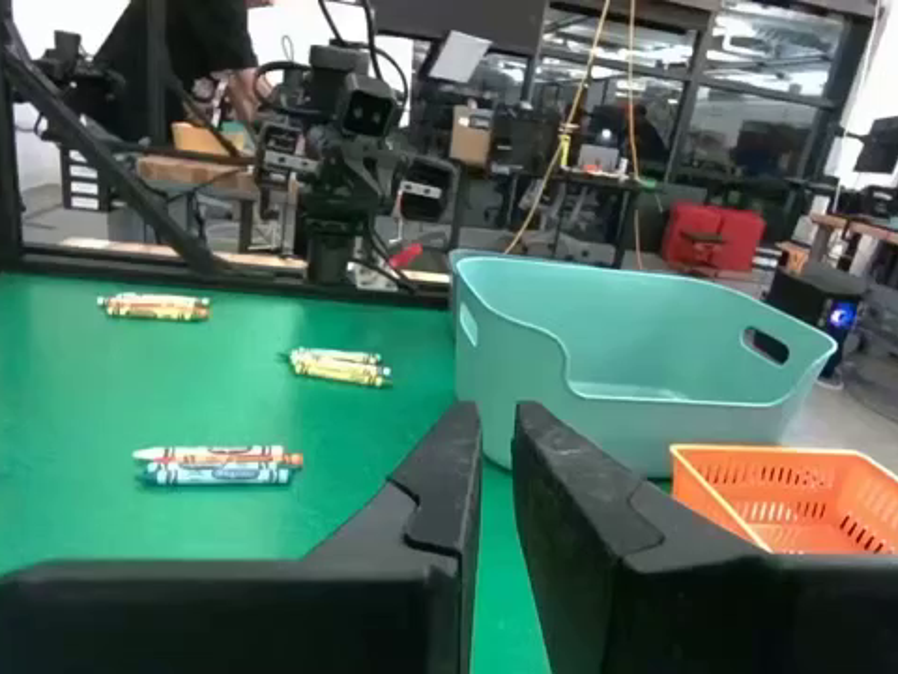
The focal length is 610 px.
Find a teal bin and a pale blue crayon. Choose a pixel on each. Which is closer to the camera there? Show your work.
Teal bin: at (659, 358), depth ≈ 59.8 cm
Pale blue crayon: at (163, 474), depth ≈ 37.0 cm
Comparison: 37.0 < 59.8
Answer: pale blue crayon
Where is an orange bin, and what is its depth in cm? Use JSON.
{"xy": [799, 498], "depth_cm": 41.7}
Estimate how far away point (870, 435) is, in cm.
248.5
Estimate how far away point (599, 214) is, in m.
4.67
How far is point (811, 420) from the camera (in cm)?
254.6
